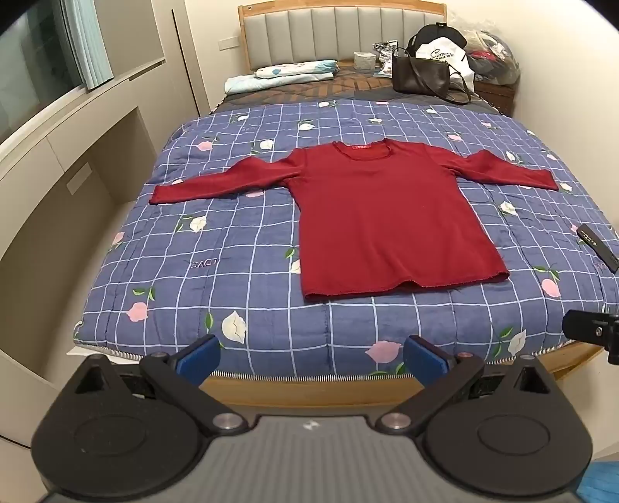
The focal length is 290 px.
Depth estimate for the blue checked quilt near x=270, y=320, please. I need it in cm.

45 cm

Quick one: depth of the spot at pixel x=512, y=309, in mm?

415 mm

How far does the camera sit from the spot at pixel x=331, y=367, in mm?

444 mm

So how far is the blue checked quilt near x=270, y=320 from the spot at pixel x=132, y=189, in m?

1.72 m

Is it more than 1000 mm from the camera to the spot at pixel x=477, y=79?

Yes

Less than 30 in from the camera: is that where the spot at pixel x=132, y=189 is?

No

